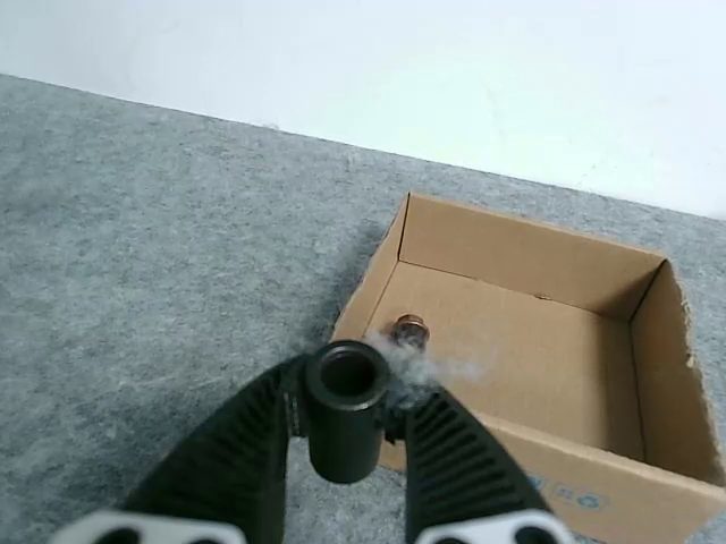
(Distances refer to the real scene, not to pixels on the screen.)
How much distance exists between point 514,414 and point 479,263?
104mm

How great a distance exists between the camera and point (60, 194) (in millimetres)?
358

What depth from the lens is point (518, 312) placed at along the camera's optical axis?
0.313 meters

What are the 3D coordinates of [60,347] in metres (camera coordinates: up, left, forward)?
(-0.037, 0.156, 0.254)

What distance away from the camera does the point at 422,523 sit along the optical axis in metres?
0.079

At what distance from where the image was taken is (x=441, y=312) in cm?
30.5

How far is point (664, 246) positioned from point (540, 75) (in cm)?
16.5

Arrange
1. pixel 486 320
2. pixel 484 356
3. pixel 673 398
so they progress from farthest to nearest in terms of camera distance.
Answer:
pixel 486 320
pixel 484 356
pixel 673 398

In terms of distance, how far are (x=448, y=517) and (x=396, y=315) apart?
21.9 centimetres

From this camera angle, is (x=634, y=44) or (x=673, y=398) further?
(x=634, y=44)

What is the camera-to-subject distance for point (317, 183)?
1.351ft

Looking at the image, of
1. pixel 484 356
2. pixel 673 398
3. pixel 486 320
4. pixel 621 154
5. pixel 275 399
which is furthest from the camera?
pixel 621 154

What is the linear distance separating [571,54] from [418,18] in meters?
0.121

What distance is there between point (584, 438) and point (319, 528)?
0.434 ft

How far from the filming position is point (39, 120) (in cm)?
44.0

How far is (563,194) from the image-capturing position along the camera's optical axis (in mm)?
446

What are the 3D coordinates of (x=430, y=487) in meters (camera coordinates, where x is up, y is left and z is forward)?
(-0.036, -0.009, 0.085)

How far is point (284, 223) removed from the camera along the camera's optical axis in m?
0.361

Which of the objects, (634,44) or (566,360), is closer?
(566,360)

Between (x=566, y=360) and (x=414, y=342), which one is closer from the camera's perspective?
(x=414, y=342)

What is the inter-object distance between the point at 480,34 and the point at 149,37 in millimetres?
290

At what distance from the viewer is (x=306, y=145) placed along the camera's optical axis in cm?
46.2

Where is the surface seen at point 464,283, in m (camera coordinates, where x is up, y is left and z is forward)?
(-0.007, -0.057, 0.328)
